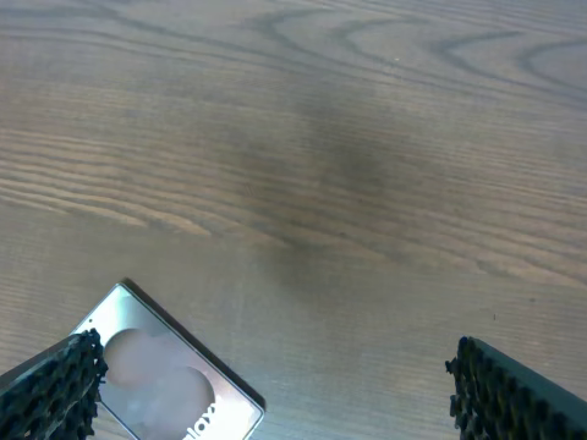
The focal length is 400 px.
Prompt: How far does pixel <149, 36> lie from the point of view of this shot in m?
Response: around 0.437 m

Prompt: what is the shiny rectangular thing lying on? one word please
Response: wood

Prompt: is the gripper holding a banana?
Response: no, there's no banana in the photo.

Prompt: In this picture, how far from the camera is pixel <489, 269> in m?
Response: around 0.356 m

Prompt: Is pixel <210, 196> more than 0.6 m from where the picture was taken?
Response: no

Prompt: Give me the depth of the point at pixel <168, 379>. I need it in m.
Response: around 0.311 m

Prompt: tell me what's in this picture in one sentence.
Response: a shiny silver rectangular object with dark edges, two round spots and some lettering lies on a brown wood-grain surface, with black textured gripper fingers at the bottom corners.

